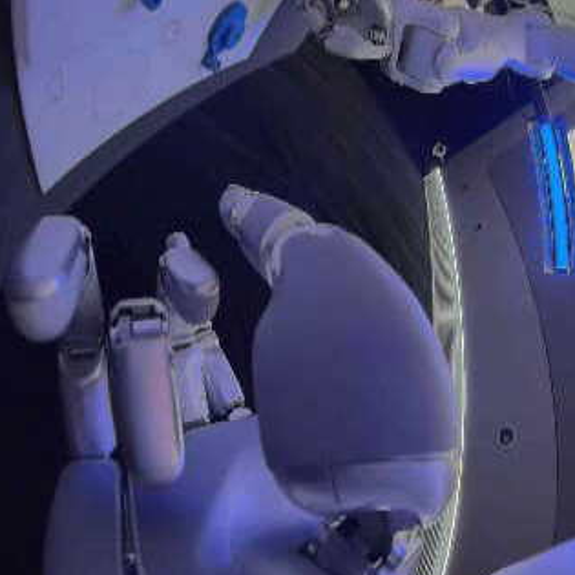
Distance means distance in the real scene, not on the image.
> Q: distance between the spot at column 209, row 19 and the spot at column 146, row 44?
around 8.7cm
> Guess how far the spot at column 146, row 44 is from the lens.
around 15.2cm
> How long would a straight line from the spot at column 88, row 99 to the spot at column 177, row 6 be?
around 10.3cm
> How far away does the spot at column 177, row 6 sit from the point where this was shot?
around 14.6cm
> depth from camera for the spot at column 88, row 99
around 13.4cm
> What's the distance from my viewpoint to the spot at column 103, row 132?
around 17.9cm
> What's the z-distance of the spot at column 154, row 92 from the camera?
around 21.5cm
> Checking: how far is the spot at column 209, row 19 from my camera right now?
around 19.7cm
